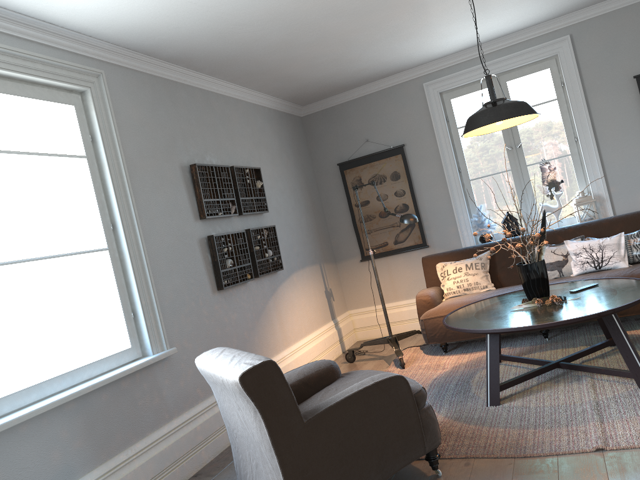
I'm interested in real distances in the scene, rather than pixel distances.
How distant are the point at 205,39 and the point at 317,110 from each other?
2.60m

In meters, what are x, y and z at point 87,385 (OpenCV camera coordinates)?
(-1.18, 0.75, 2.81)

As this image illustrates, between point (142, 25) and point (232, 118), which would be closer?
point (142, 25)

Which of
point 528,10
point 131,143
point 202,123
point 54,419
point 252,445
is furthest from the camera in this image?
point 528,10

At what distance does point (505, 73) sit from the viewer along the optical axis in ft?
18.3

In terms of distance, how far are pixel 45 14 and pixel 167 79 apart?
1.20m

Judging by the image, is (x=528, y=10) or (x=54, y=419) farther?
(x=528, y=10)

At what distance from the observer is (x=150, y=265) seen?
3.51 metres

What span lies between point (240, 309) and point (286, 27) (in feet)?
6.98

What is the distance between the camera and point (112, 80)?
3573 millimetres

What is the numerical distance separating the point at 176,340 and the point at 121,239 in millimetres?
747

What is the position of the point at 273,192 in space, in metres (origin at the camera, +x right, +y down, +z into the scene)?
(-0.45, -0.42, 5.31)

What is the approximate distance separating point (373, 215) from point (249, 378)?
4.09 metres

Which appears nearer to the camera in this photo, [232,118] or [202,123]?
[202,123]

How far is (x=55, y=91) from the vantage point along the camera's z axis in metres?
3.17

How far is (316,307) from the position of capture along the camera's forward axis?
18.5 ft

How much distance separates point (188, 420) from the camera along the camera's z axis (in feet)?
11.4

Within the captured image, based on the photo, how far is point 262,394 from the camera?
2.22 meters

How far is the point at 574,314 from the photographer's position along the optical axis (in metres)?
3.06

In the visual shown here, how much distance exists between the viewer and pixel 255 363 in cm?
225

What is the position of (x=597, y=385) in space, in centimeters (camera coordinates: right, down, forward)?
(162, 87, 324)

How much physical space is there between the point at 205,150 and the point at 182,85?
523mm

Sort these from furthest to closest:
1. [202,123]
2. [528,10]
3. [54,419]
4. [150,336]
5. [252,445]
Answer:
[528,10] > [202,123] > [150,336] > [54,419] > [252,445]
